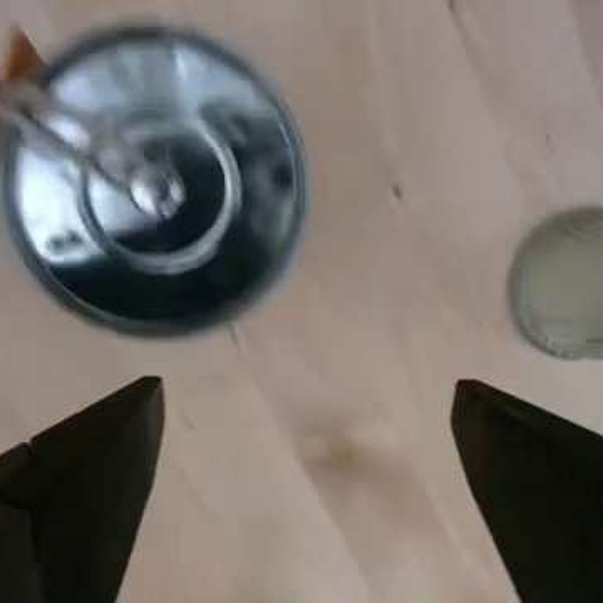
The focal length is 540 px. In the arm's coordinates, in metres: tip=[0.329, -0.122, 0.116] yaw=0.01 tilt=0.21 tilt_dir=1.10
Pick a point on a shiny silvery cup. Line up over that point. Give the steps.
Shiny silvery cup: pixel (149, 176)
Going straight down, the gripper lands at: (251, 305)
Offset right in the image ~ -0.034 m
Offset up in the image ~ 0.047 m
Image right, in the arm's axes = (cos(yaw), sin(yaw)) = (cos(0.01), sin(0.01)) = (1.000, 0.010)
Image up, in the arm's axes = (-sin(yaw), cos(yaw)) = (-0.010, 1.000)
Move = offset right * image right + offset up * image up = -0.034 * (1.000, 0.010) + 0.047 * (-0.010, 1.000) = (-0.034, 0.047) m
Target = tip + move = (0.329, -0.122) + (-0.034, 0.047) = (0.295, -0.075) m
Length of the move = sqrt((-0.034)**2 + 0.047**2) = 0.058 m
Lined up before the move (within 0.02 m)? 0.058 >= 0.02, so no
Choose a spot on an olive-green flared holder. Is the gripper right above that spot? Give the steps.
Olive-green flared holder: pixel (602, 302)
Going straight down, the gripper lands at: (251, 305)
Offset right in the image ~ 0.139 m
Offset up in the image ~ 0.004 m
Image right, in the arm's axes = (cos(yaw), sin(yaw)) = (cos(0.01), sin(0.01)) = (1.000, 0.010)
Image up, in the arm's axes = (-sin(yaw), cos(yaw)) = (-0.010, 1.000)
Move = offset right * image right + offset up * image up = 0.139 * (1.000, 0.010) + 0.004 * (-0.010, 1.000) = (0.139, 0.005) m
Target = tip + move = (0.329, -0.122) + (0.139, 0.005) = (0.468, -0.117) m
Length of the move = sqrt(0.139**2 + 0.005**2) = 0.139 m
Lined up (within 0.02 m)? 0.139 >= 0.02, so no
